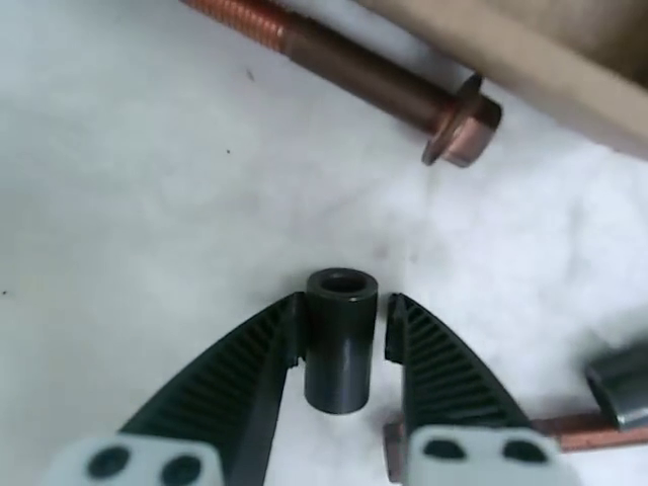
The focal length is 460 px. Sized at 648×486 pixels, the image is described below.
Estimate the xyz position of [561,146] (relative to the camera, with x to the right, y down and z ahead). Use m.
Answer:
(0.058, -0.025, 0.116)

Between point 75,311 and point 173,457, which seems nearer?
point 173,457

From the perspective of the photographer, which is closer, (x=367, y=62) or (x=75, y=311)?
(x=367, y=62)

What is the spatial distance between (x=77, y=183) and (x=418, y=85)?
3.67 inches

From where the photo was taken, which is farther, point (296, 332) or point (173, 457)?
point (296, 332)

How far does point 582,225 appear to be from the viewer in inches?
4.82

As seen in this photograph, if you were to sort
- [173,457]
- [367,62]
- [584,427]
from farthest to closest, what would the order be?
[584,427] > [367,62] > [173,457]

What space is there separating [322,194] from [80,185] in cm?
6.6

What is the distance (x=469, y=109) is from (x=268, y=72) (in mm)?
51

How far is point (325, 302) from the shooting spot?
0.385 ft

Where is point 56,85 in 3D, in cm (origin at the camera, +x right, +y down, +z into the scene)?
(-7.0, -4.0, 11.6)

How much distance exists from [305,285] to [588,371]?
86 millimetres

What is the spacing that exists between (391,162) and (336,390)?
6.4 centimetres

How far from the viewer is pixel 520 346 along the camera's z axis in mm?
136

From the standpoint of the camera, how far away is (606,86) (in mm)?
77

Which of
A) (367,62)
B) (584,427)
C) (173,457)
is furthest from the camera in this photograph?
(584,427)

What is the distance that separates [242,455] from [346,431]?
0.251ft

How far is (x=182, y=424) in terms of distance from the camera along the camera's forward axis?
8.6 cm

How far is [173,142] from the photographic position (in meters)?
0.120

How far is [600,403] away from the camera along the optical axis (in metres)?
0.133

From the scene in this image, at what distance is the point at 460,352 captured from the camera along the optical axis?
10.3cm

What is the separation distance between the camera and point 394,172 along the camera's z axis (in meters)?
0.122

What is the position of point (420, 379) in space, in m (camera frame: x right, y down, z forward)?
(0.019, 0.028, 0.095)
